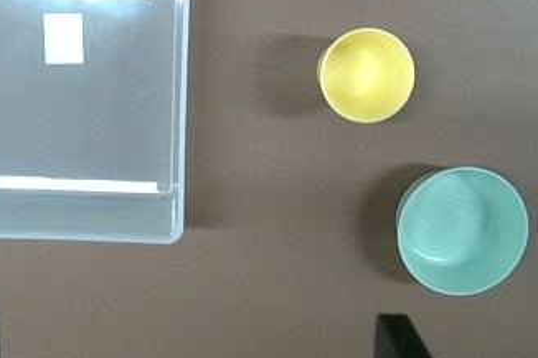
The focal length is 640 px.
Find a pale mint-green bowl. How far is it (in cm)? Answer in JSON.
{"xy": [462, 225], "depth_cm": 61.8}
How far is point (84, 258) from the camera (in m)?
0.61
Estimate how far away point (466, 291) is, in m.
0.59
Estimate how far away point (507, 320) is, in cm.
63.3
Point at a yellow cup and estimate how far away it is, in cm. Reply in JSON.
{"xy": [367, 66], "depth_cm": 59.3}
